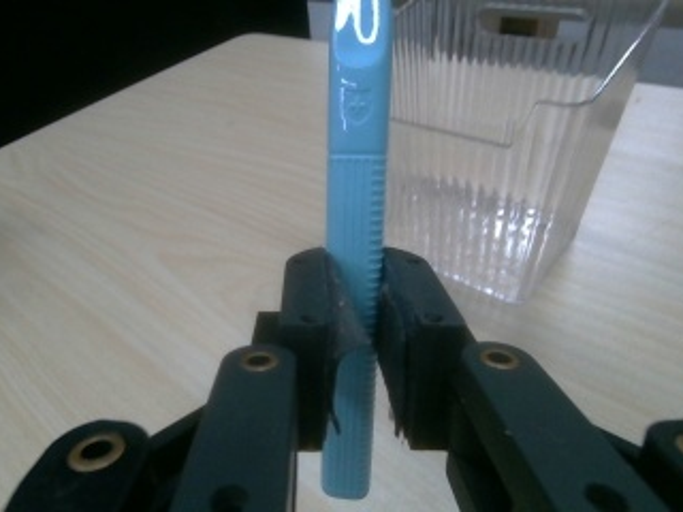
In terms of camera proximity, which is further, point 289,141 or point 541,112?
point 289,141

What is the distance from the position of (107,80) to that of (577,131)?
136.2 cm

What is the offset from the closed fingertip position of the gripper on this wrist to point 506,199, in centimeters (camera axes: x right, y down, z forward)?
(7.1, -3.1, 9.5)

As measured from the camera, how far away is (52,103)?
3.711 ft

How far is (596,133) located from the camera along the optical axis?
7.94 inches

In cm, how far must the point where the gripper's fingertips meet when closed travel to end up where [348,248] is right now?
1.8

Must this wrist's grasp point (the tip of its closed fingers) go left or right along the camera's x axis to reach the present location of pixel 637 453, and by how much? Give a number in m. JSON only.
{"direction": "right", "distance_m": 0.037}

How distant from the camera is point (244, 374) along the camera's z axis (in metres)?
0.066

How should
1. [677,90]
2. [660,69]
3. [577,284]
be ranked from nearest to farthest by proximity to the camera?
1. [577,284]
2. [677,90]
3. [660,69]

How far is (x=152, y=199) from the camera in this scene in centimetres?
35.4

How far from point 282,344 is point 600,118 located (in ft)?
0.579

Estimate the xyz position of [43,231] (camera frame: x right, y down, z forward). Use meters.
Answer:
(-0.227, -0.019, 0.338)

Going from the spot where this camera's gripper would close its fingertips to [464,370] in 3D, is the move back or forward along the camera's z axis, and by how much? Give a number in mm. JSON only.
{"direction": "back", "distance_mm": 41}

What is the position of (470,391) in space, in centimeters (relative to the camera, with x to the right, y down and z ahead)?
(1.9, 2.0, 6.8)

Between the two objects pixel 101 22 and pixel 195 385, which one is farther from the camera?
pixel 101 22

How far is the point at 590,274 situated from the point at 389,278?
0.203 metres

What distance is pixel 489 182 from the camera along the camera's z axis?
0.207 meters

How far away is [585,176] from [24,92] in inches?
50.08

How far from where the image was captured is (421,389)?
0.078 m

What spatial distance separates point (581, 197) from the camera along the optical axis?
0.236m

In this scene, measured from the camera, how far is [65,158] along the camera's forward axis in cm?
41.9

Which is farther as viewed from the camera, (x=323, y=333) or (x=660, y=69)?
(x=660, y=69)

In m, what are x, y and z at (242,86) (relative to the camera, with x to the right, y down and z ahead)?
(-0.109, -0.185, 0.500)

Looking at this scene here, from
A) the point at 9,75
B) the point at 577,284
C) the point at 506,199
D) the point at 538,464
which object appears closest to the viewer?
the point at 538,464

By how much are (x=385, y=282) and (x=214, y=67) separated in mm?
538

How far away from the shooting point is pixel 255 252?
0.972 feet

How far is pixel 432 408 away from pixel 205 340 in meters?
0.191
